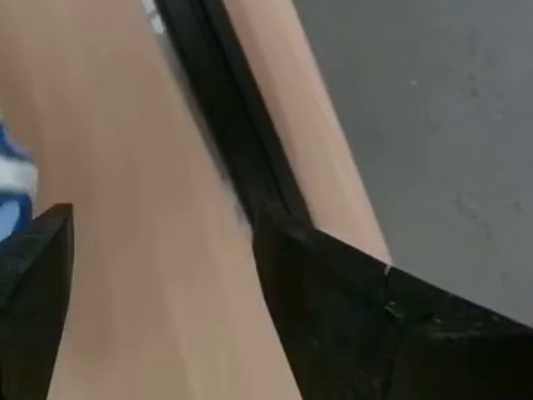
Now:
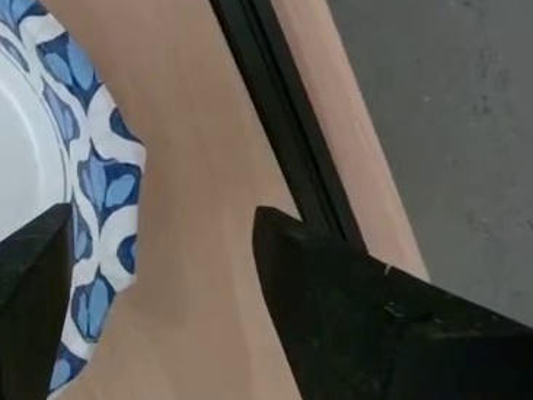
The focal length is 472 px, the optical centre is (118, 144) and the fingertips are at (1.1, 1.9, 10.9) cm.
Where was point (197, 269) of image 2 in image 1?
[128, 293]
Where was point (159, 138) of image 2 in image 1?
[76, 145]
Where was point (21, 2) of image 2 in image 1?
out of view
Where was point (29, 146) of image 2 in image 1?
out of view
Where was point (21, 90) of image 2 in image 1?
out of view
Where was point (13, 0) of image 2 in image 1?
out of view
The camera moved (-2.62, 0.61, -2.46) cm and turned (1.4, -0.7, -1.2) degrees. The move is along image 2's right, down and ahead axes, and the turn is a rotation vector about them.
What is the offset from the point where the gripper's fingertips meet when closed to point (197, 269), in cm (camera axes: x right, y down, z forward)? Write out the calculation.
Match in image 1: (128, 293)
Lens distortion: small
Without the rotation = (128, 293) rotated by (-1.4, 0.7, 1.2) degrees = (131, 306)
Parallax in x = 131 - 197 = -66 px
Pixels from centre = 131 - 118 = 13 px
Depth = (focal length * move right - pixels from centre * move ahead) / parallax = (472 * (-2.62) - 13 * (-2.46)) / (-66) = (-1236.64 - (-31.98)) / (-66) = -1204.66 / (-66) = 18.3 cm
Right of the camera = (x - centre x) * depth / focal length = (197 - 118) * 18.3 / 472 = 3.1 cm
Down from the camera = (y - centre y) * depth / focal length = (269 - 144) * 18.3 / 472 = 4.8 cm
Offset = (right, down, depth) - fingertips = (3.1, 4.8, 18.3) - (1.1, 1.9, 10.9) = (2.0, 2.9, 7.4) cm
Between the fingers? no
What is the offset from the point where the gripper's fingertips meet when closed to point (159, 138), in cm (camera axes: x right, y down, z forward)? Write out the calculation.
Match in image 1: (76, 145)
Lens distortion: small
Without the rotation = (76, 145) rotated by (-1.4, 0.7, 1.2) degrees = (82, 156)
Parallax in x = 82 - 159 = -77 px
Pixels from centre = 82 - 118 = -36 px
Depth = (focal length * move right - pixels from centre * move ahead) / parallax = (472 * (-2.62) - (-36) * (-2.46)) / (-77) = (-1236.64 - 88.56) / (-77) = -1325.2 / (-77) = 17.2 cm
Right of the camera = (x - centre x) * depth / focal length = (159 - 118) * 17.2 / 472 = 1.5 cm
Down from the camera = (y - centre y) * depth / focal length = (138 - 144) * 17.2 / 472 = -0.2 cm
Offset = (right, down, depth) - fingertips = (1.5, -0.2, 17.2) - (1.1, 1.9, 10.9) = (0.4, -2.1, 6.3) cm
Between the fingers? no
